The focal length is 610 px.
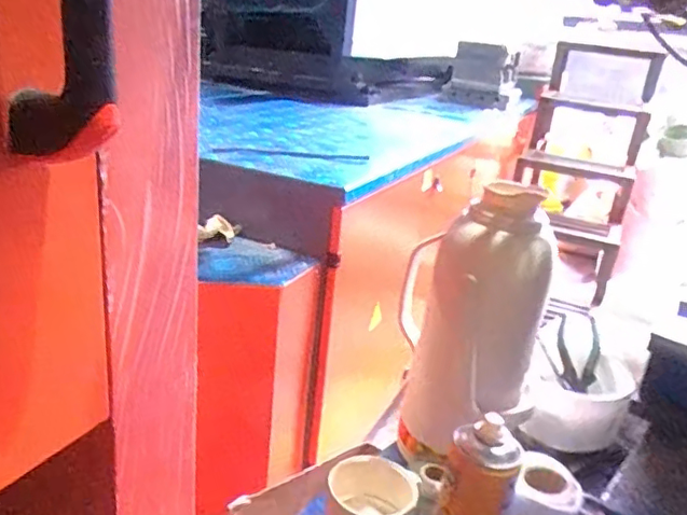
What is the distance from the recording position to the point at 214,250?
1095 mm

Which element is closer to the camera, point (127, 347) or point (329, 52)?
point (127, 347)

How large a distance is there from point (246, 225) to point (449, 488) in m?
0.74

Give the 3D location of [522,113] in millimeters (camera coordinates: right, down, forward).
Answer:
(779, -628, 2681)

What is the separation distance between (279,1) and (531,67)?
1271 mm

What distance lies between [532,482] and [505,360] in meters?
0.13

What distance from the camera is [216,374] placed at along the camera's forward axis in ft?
3.63

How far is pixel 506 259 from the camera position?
0.64 m

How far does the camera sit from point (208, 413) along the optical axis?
114.0 cm

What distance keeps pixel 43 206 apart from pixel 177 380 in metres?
0.27

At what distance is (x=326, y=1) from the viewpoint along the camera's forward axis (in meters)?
1.87

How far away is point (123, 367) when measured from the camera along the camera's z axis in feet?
2.10

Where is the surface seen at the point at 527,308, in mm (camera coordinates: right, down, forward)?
(196, 55, 656)

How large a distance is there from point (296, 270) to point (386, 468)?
0.47m

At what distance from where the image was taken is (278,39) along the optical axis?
6.872 feet

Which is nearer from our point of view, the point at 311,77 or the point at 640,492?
the point at 640,492

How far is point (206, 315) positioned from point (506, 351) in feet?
1.79

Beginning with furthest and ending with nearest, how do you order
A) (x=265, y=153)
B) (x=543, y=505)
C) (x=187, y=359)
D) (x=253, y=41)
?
(x=253, y=41), (x=265, y=153), (x=187, y=359), (x=543, y=505)

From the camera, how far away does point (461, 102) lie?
2.42 m

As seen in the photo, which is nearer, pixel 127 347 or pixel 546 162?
pixel 127 347

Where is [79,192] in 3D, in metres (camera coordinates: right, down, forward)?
(-0.231, -0.057, 0.522)

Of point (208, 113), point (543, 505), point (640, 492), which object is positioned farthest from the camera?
point (208, 113)

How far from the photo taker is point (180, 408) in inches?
28.79
